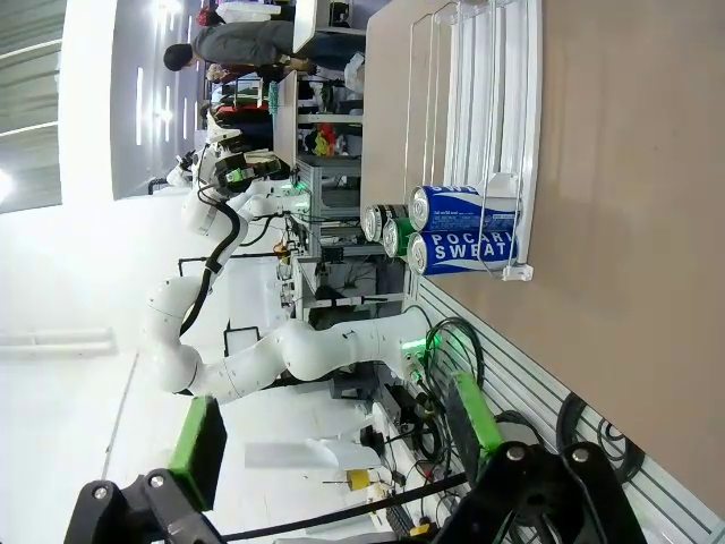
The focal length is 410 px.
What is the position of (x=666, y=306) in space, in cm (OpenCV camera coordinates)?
(27.4, 2.3, 30.1)

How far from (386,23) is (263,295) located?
2.517 m

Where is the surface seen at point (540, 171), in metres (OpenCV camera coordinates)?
(0.214, -0.132, 0.453)

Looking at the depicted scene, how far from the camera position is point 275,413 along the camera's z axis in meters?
3.371

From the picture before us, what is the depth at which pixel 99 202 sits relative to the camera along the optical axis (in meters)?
3.786

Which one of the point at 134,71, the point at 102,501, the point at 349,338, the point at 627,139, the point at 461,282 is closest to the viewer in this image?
the point at 102,501

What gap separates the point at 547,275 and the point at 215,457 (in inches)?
17.38

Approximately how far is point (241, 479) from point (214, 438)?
2942mm

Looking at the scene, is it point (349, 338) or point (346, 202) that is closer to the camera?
point (349, 338)

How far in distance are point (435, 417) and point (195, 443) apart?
1034 millimetres

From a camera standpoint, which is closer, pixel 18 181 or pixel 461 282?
pixel 461 282

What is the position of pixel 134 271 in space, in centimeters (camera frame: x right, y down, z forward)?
(-246.9, -10.6, 396.4)

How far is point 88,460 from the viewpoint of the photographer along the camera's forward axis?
8.126 feet

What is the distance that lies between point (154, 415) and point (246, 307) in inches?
51.47

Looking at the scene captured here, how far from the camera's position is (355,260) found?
317.8 cm

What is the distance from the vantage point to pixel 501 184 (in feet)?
1.549

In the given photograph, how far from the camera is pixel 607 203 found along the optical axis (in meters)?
0.361

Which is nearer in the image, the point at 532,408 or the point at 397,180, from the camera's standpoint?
the point at 532,408

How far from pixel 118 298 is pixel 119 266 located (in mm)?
346

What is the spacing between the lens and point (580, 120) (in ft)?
1.239

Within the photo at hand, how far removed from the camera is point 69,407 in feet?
9.825

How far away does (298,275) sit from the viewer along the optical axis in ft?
9.223

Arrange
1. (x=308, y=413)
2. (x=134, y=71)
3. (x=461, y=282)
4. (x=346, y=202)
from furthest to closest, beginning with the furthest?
(x=134, y=71)
(x=308, y=413)
(x=346, y=202)
(x=461, y=282)
